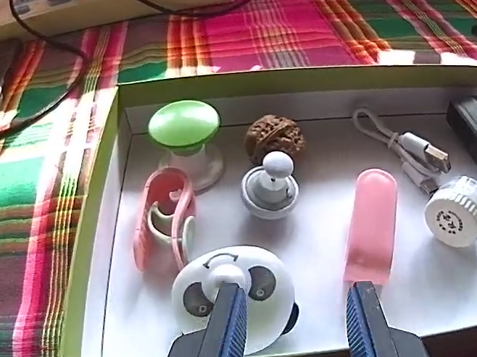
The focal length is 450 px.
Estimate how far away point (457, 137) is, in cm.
24.0
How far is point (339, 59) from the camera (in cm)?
30.0
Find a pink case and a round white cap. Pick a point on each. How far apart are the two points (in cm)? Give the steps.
Pink case: pixel (371, 227), depth: about 17.1 cm
Round white cap: pixel (458, 212), depth: about 17.7 cm
Gap across the image: about 3.9 cm
Depth gap = 17.7 - 17.1 = 0.6 cm
Distance = sqrt(gap across the image^2 + depth gap^2) = sqrt(3.9^2 + 0.6^2) = 3.9 cm
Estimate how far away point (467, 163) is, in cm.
22.6
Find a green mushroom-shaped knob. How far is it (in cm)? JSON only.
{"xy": [186, 129], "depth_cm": 19.5}
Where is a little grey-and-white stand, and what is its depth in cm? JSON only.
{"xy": [270, 187], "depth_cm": 18.8}
